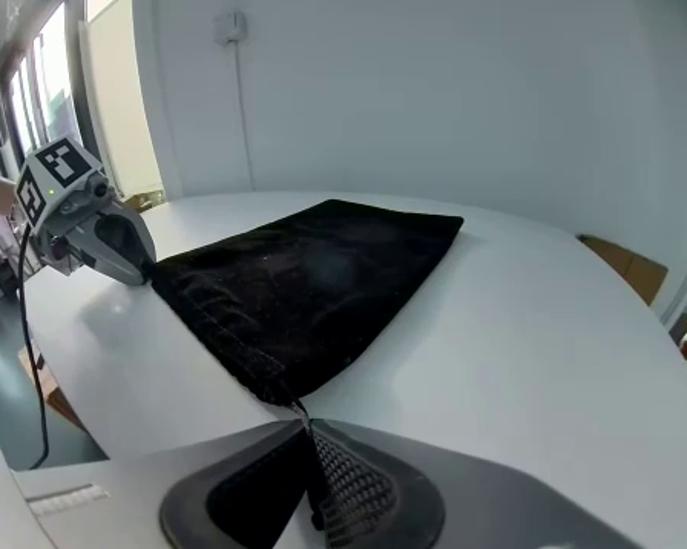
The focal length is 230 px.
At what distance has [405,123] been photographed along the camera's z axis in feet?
1.749

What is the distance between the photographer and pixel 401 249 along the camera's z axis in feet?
0.815

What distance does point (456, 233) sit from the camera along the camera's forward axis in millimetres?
318

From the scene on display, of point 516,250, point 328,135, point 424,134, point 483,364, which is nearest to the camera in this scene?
point 483,364

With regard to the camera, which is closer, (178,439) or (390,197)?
(178,439)

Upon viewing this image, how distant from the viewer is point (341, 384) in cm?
12.6

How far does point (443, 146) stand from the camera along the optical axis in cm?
52.6

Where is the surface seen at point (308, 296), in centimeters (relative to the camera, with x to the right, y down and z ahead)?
(-2.6, 1.7, 17.5)

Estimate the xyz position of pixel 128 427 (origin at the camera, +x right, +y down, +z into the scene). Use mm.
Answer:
(-125, 87, 82)

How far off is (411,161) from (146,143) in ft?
4.384

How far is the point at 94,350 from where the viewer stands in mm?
124

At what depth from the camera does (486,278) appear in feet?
0.775

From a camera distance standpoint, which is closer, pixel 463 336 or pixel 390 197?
pixel 463 336

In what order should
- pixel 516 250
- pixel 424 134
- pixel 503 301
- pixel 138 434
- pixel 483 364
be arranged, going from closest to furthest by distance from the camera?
pixel 138 434 → pixel 483 364 → pixel 503 301 → pixel 516 250 → pixel 424 134

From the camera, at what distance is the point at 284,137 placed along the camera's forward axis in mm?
612

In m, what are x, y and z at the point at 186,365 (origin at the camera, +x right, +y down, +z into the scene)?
(-0.106, 0.060, 0.126)

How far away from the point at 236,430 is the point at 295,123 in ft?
2.333

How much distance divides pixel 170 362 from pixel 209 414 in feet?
0.185

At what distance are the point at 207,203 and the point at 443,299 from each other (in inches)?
25.25

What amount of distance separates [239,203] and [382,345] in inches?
20.47

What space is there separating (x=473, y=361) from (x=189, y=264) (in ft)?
0.889

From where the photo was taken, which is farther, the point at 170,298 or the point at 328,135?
the point at 328,135

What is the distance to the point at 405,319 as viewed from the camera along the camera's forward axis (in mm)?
176
